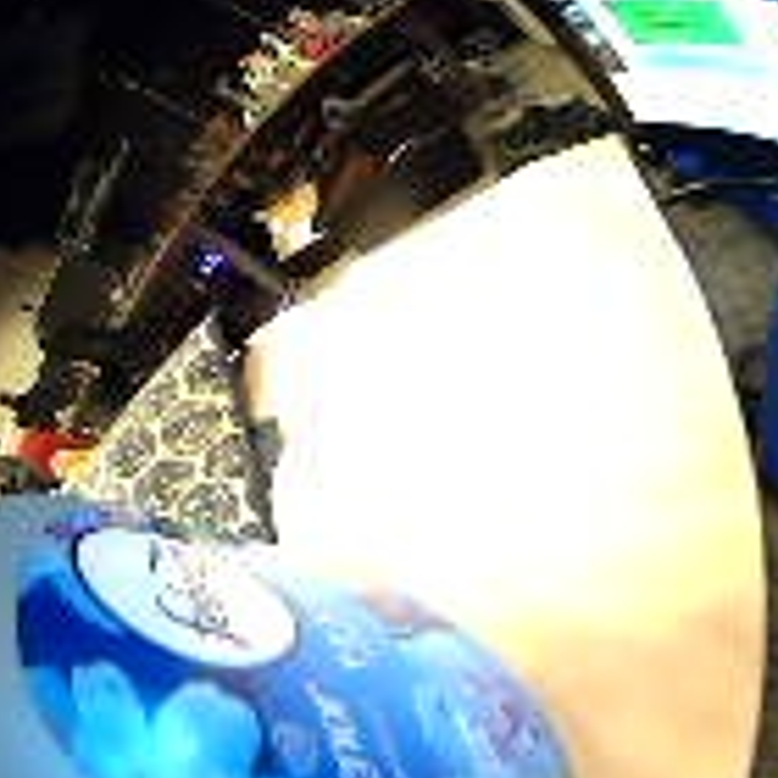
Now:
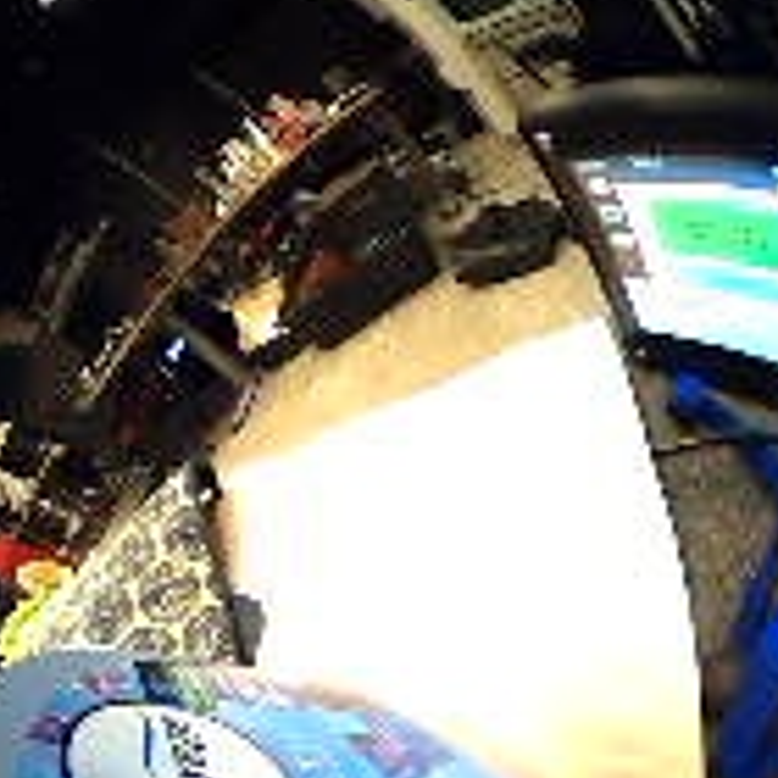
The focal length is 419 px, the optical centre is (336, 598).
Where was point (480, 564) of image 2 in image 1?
[501, 333]
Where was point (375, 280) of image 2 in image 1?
[414, 182]
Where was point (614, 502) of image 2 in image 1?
[632, 256]
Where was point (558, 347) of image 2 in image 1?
[574, 159]
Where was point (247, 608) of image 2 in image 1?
[266, 433]
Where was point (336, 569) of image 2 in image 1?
[356, 377]
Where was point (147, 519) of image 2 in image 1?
[171, 366]
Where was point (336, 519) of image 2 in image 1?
[358, 336]
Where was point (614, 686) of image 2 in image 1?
[648, 407]
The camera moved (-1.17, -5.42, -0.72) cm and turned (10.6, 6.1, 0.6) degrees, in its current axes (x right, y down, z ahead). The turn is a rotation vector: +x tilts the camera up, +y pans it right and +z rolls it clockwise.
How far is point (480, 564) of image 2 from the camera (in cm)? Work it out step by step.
Match in image 1: (501, 333)
Lens distortion: too large to triangulate
Estimated depth ≈ 15.0 cm
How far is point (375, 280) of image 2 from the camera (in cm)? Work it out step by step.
Match in image 1: (414, 182)
Lens distortion: too large to triangulate
Estimated depth ≈ 130.8 cm
